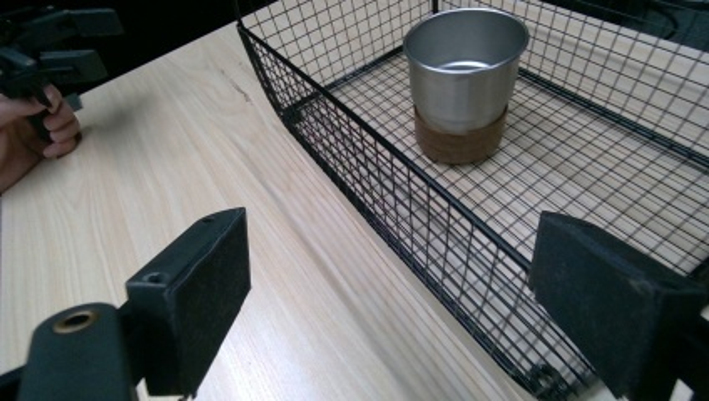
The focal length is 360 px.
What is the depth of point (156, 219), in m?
0.315
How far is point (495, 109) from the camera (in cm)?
24.6
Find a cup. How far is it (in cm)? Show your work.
Position in the image: (464, 79)
Endpoints: (410, 71), (517, 71)
Apparent span = 517 − 410 = 107 px
True span ≈ 6.6 cm
Distance from the camera = focal length × true span ÷ apparent span = 360 × 6.6 ÷ 107 = 22.2 cm
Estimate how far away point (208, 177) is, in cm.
33.6
